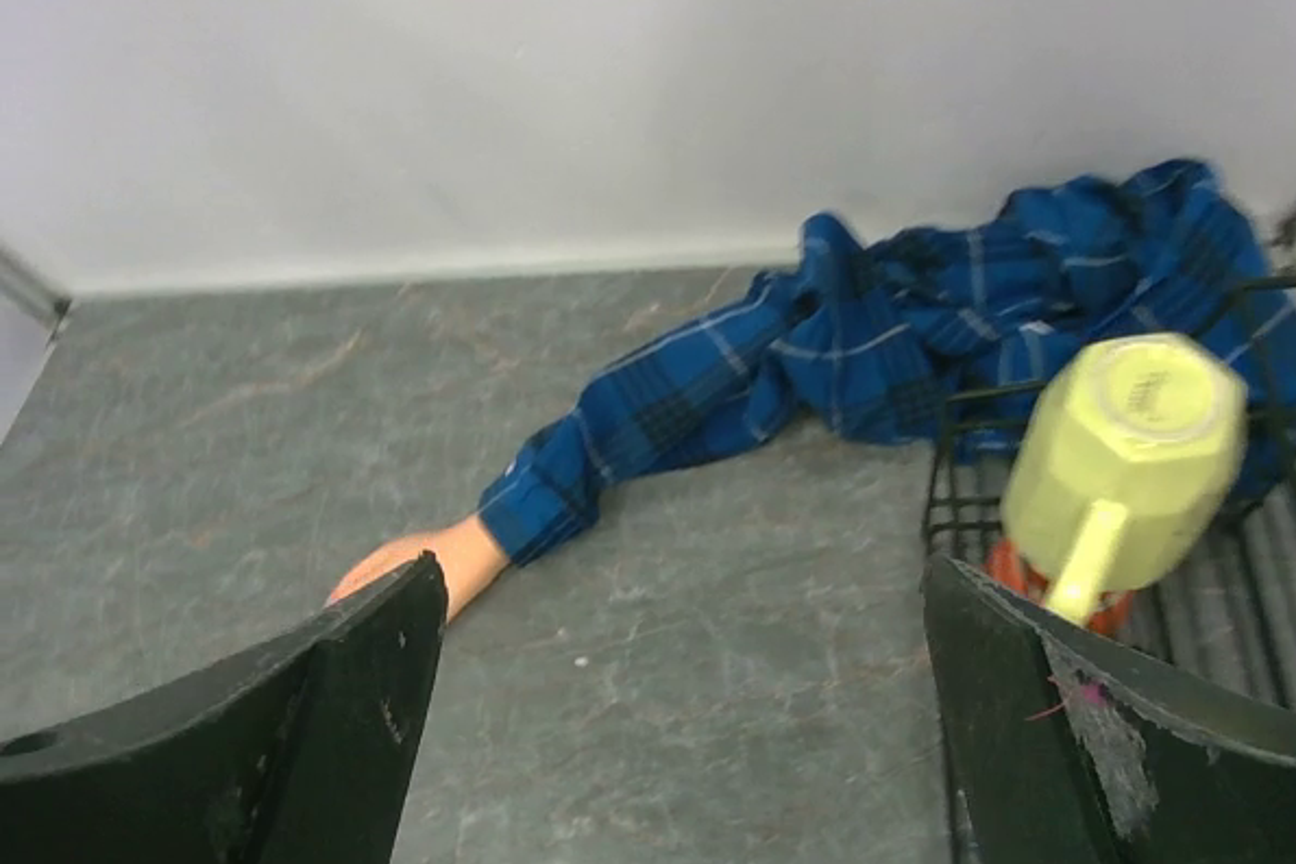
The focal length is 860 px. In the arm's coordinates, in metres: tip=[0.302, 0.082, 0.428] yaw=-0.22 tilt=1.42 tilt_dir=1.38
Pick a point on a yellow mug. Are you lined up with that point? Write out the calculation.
Yellow mug: at (1125, 471)
Going straight down, the gripper lands at: (827, 861)
Gap right in the picture ≈ 0.137 m
Gap up in the picture ≈ 0.103 m
Picture right, in the arm's axes = (cos(yaw), sin(yaw)) = (cos(-0.22), sin(-0.22)) = (0.976, -0.218)
Picture up, in the arm's axes = (-sin(yaw), cos(yaw)) = (0.218, 0.976)
Move = gap right × picture right + gap up × picture up = 0.137 × (0.976, -0.218) + 0.103 × (0.218, 0.976) = (0.156, 0.071) m
New position = tip + move = (0.302, 0.082) + (0.156, 0.071) = (0.458, 0.153) m
Length of the move = √(0.156² + 0.071²) = 0.171 m
Lined up (within 0.02 m)? 0.171 ≥ 0.02, so no
